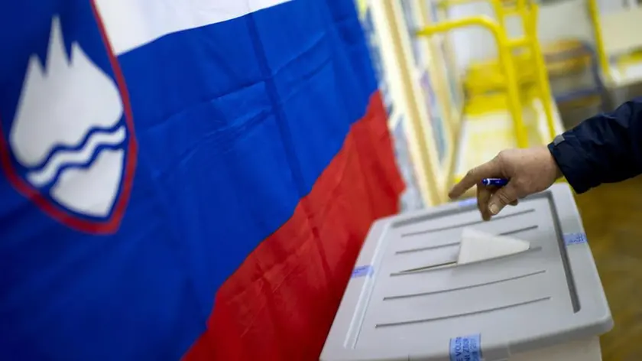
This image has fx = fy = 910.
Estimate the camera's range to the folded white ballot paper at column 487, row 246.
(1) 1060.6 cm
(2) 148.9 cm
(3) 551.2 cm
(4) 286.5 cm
2
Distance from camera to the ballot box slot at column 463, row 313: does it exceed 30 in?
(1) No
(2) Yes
2
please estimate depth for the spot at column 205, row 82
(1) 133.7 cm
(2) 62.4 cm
1
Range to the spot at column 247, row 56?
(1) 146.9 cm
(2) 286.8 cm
1
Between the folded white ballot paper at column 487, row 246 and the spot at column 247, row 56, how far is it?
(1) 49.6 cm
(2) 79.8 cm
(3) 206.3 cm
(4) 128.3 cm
1
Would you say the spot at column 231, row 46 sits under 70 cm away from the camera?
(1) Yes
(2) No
2
